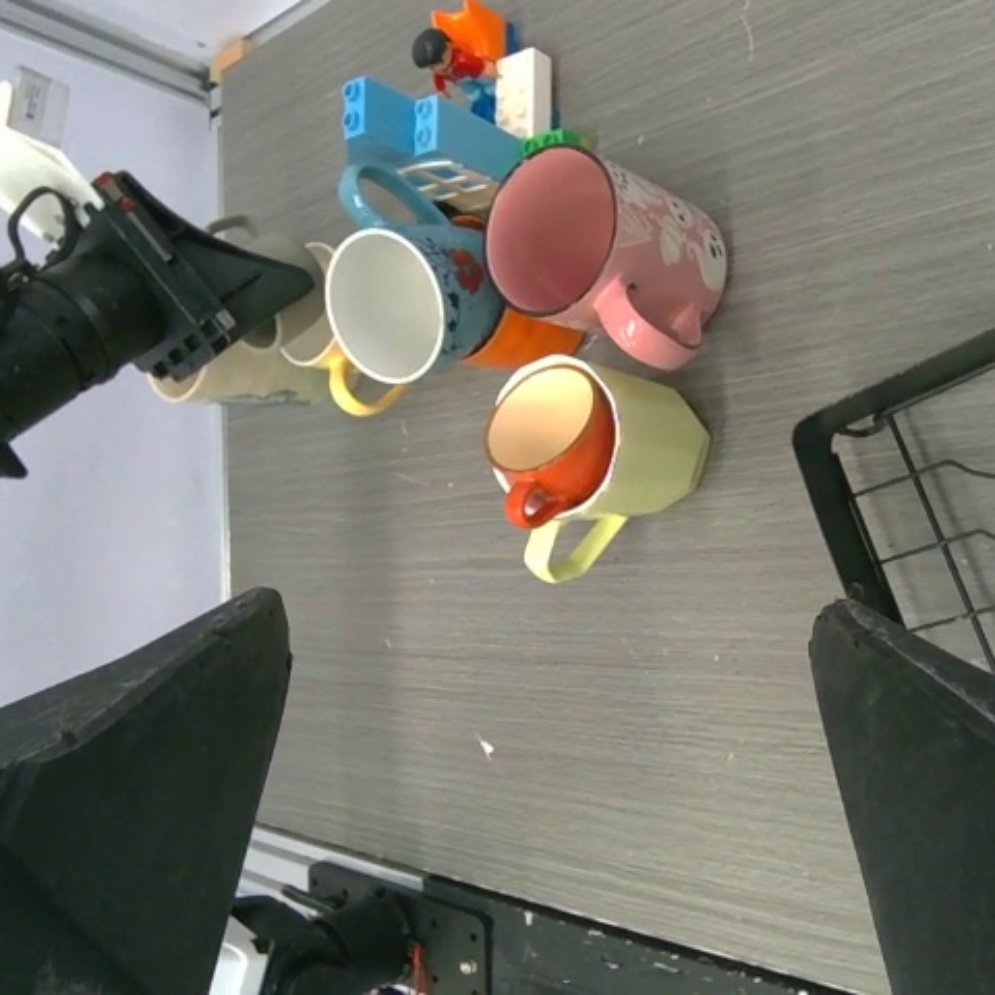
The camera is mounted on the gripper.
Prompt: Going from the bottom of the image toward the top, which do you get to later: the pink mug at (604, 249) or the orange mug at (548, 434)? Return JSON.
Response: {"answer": "the pink mug"}

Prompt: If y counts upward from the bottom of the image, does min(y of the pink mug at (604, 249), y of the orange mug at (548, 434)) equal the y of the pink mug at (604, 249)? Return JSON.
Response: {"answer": "no"}

